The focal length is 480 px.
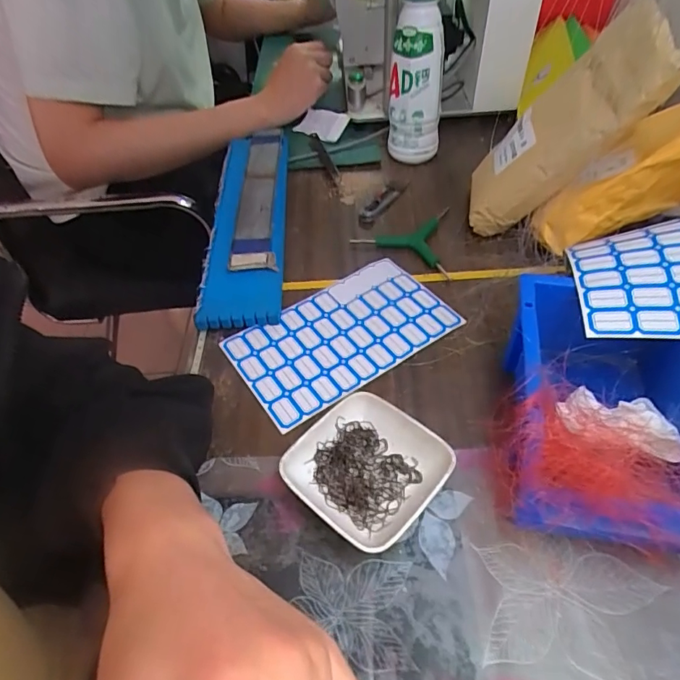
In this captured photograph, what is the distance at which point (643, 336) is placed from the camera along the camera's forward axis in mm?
331

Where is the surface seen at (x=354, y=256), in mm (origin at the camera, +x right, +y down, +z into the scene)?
(16, -93, 537)

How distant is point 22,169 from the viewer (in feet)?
2.508

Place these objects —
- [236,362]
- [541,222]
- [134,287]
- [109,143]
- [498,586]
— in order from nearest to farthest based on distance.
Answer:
1. [498,586]
2. [236,362]
3. [541,222]
4. [109,143]
5. [134,287]

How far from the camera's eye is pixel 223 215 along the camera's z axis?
0.562 m

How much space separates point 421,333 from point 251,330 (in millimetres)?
160

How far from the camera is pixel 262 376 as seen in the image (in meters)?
0.424

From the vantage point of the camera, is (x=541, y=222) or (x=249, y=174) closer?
(x=541, y=222)

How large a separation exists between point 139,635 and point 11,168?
839 millimetres

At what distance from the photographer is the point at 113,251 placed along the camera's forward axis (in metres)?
0.868

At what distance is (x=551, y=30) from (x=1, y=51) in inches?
32.29

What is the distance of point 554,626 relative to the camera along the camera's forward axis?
0.289 metres

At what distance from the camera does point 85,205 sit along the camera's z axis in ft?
2.315

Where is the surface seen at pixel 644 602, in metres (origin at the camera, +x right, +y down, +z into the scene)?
(0.185, 0.160, 0.294)

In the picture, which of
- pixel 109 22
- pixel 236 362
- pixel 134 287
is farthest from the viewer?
pixel 134 287

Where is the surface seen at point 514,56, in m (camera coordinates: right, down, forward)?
(0.226, -0.367, 0.626)

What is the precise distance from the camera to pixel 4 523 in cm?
28.9

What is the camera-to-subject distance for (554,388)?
304 mm

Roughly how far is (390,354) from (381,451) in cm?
9.9

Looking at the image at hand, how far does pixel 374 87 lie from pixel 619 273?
60.7 cm

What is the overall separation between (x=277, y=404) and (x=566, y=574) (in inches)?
9.36

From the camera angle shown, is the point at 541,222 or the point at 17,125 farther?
the point at 17,125

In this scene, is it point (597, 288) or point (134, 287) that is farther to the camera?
point (134, 287)
